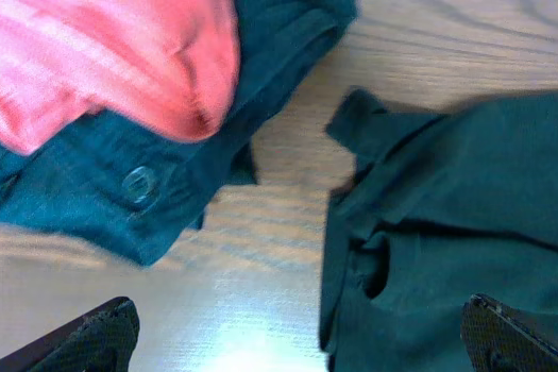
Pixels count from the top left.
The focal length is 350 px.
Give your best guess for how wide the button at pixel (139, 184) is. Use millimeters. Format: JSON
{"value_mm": 19}
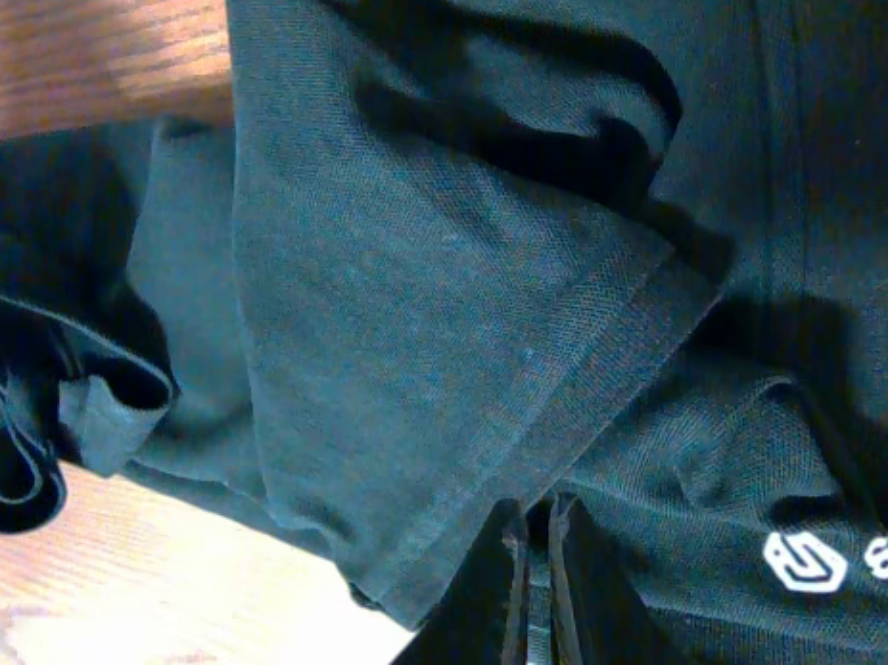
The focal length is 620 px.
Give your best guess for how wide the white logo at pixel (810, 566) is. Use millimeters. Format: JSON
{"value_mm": 17}
